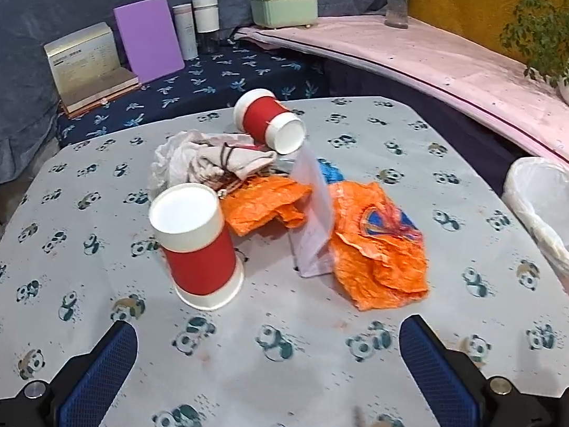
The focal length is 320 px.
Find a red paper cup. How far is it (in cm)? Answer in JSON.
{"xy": [187, 217], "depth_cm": 21.4}
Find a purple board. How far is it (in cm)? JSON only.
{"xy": [147, 29], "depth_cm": 72.3}
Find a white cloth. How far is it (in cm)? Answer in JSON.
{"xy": [190, 156], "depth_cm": 30.8}
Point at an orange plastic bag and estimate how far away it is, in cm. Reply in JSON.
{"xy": [375, 245], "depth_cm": 23.9}
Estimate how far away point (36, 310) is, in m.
0.258
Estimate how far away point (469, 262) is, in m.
0.264
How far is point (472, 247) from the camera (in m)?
0.276
